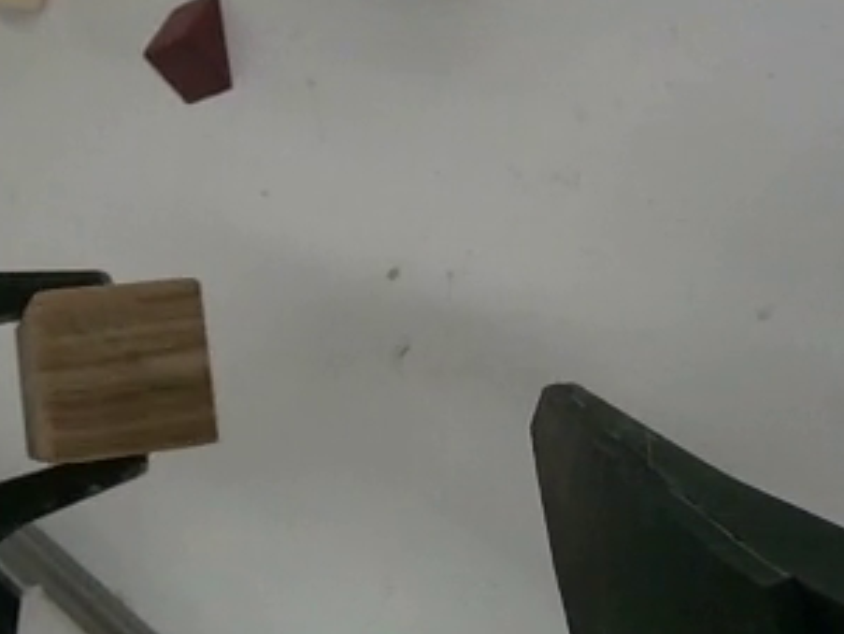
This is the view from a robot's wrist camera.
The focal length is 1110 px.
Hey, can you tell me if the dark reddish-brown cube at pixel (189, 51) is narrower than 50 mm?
yep

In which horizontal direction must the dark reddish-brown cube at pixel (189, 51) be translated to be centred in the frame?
right

